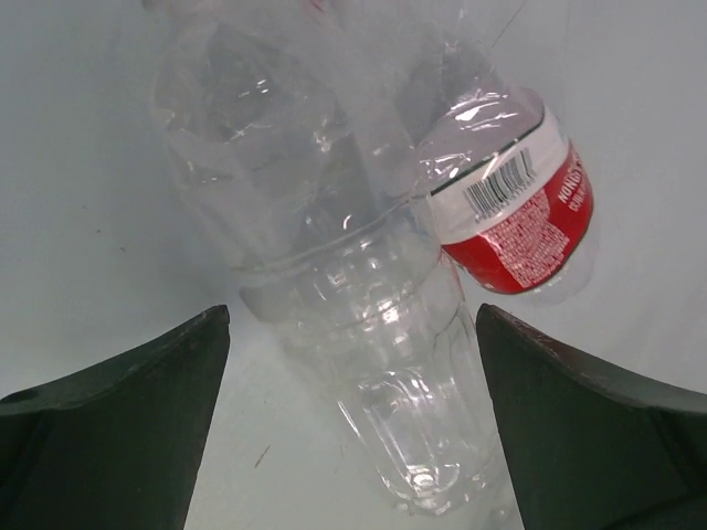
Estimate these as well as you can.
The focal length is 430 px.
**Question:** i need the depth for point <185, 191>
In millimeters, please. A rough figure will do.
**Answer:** Depth: 141 millimeters.

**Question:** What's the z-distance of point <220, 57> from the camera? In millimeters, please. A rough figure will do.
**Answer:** Its depth is about 138 millimeters.

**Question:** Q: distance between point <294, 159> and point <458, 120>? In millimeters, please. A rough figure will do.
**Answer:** I get 59 millimeters.

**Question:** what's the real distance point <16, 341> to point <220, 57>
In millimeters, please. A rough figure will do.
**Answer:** Around 107 millimeters, point to point.

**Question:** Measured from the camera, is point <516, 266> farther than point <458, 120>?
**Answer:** Yes

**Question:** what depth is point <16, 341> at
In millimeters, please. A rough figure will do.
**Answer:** Approximately 127 millimeters.

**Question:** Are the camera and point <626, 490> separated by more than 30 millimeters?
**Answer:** Yes

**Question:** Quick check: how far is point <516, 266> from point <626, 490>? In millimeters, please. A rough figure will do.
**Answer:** Around 109 millimeters.

